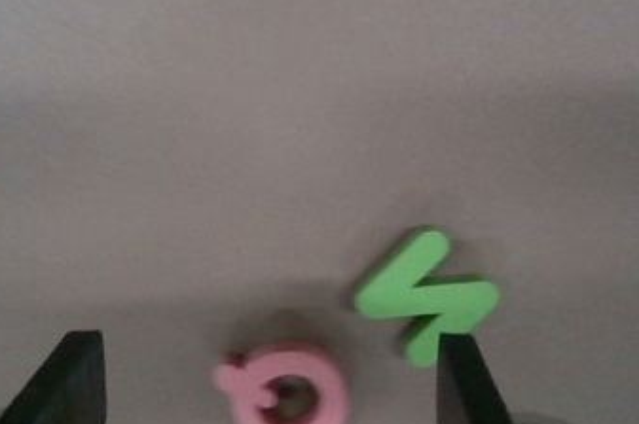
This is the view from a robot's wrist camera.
the green zigzag letter at (425,294) lateral position vs fingertips (inches; positive means right) = 1.6
jaw tips to the green zigzag letter at (425,294) forward along the gripper's axis (inches) = 1.6
